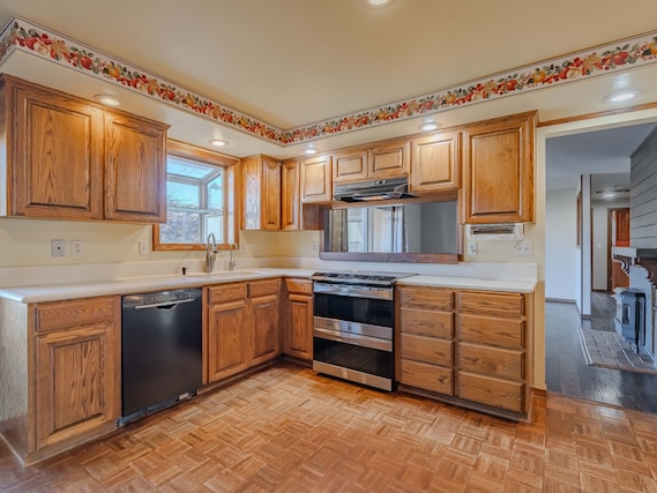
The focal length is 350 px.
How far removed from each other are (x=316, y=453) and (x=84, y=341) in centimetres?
150

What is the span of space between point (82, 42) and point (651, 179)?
5050mm

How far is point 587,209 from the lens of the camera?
19.2 feet

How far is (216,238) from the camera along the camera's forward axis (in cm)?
371

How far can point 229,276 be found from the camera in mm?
3034

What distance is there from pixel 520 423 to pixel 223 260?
289 cm

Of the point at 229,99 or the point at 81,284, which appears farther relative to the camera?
the point at 229,99

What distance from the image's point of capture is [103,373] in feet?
6.75

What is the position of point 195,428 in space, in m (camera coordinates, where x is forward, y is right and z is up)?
(2.22, -0.87, -1.19)

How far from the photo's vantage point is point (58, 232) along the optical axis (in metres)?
2.35

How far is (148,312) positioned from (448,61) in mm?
2525

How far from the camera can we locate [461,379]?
2.56m

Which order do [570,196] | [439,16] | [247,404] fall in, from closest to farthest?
1. [439,16]
2. [247,404]
3. [570,196]

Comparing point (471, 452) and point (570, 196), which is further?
point (570, 196)

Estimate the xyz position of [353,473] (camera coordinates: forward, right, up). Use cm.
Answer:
(183, 13, -119)

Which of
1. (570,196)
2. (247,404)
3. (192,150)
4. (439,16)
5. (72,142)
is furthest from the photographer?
(570,196)

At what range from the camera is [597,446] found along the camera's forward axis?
6.99 feet

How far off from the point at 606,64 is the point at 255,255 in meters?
3.33

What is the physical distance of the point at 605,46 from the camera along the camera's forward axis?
6.69ft

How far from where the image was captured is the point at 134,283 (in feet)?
7.75

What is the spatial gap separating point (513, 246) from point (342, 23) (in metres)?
2.16

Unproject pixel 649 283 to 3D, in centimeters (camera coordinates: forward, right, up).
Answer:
(397, 349, -40)

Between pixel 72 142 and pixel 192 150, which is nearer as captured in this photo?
pixel 72 142
